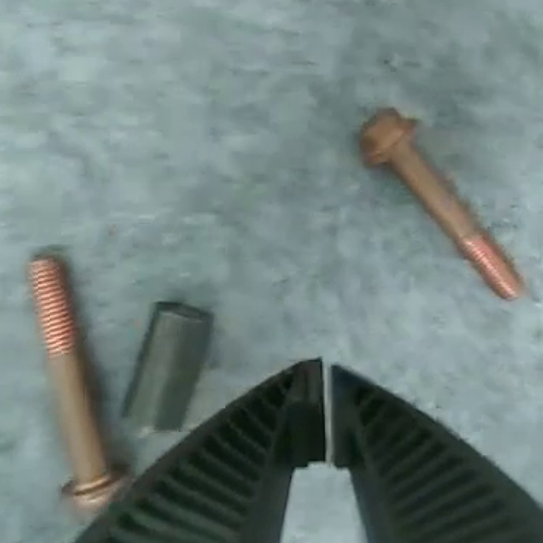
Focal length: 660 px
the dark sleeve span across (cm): 1.8
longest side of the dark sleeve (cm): 3.6
